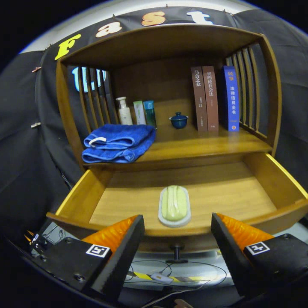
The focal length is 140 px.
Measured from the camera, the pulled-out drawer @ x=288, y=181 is 0.184 m away.
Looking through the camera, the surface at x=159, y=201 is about 0.356 m away.
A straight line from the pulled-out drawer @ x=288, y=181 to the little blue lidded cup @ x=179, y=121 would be 0.422 m long.
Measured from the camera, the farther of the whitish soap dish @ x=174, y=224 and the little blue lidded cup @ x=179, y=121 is the little blue lidded cup.
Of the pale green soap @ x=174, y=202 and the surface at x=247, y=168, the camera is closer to the pale green soap @ x=174, y=202.
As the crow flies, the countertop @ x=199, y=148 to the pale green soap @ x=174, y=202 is 0.169 m.
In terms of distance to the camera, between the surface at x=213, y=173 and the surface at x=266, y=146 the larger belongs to the surface at x=213, y=173.
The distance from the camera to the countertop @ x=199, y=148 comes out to 0.346 m.
